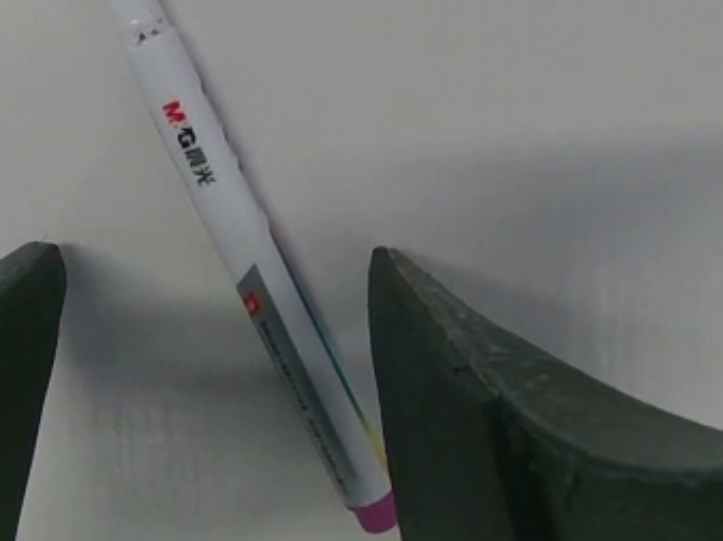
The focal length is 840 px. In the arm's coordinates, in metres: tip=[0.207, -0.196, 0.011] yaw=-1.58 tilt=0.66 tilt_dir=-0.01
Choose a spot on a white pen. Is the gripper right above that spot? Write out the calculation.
White pen: at (298, 343)
Going straight down, the gripper lands at: (252, 271)
Gap right in the picture ≈ 0.008 m
Gap up in the picture ≈ -0.013 m
Picture right, in the arm's axes = (cos(yaw), sin(yaw)) = (cos(-1.58), sin(-1.58)) = (-0.009, -1.000)
Picture up, in the arm's axes = (-sin(yaw), cos(yaw)) = (1.000, -0.009)
Move = gap right × picture right + gap up × picture up = 0.008 × (-0.009, -1.000) + (-0.013) × (1.000, -0.009) = (-0.013, -0.008) m
Target = tip + move = (0.207, -0.196) + (-0.013, -0.008) = (0.194, -0.204) m
Distance to move = √((-0.013)² + (-0.008)²) = 0.015 m
Lined up (within 0.02 m)? 0.015 < 0.02, so yes
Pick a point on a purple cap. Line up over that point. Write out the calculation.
Purple cap: at (373, 512)
Going straight down, the gripper lands at: (252, 271)
Gap right in the picture ≈ 0.022 m
Gap up in the picture ≈ -0.046 m
Picture right, in the arm's axes = (cos(yaw), sin(yaw)) = (cos(-1.58), sin(-1.58)) = (-0.009, -1.000)
Picture up, in the arm's axes = (-sin(yaw), cos(yaw)) = (1.000, -0.009)
Move = gap right × picture right + gap up × picture up = 0.022 × (-0.009, -1.000) + (-0.046) × (1.000, -0.009) = (-0.046, -0.022) m
Target = tip + move = (0.207, -0.196) + (-0.046, -0.022) = (0.161, -0.218) m
Distance to move = √((-0.046)² + (-0.022)²) = 0.051 m
Already lined up (within 0.02 m)? 0.051 ≥ 0.02, so no
